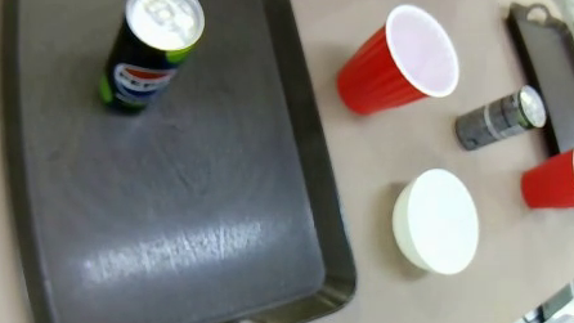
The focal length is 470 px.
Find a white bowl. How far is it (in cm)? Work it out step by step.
Location: (435, 220)
Opposite edges: (435, 169), (435, 272)
Size in pixels = 272 - 169 = 103 px
True size ~ 11.8 cm
Distance = focal length * true size / size in pixels = 470 * 11.8 / 103 = 53.8 cm
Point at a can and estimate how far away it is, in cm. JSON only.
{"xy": [164, 23], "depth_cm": 27.5}
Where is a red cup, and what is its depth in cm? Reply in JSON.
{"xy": [407, 63], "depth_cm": 45.4}
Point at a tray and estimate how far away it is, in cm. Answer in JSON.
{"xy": [173, 223], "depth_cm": 38.0}
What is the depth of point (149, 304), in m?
0.357
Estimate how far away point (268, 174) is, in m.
0.440
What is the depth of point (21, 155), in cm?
31.3
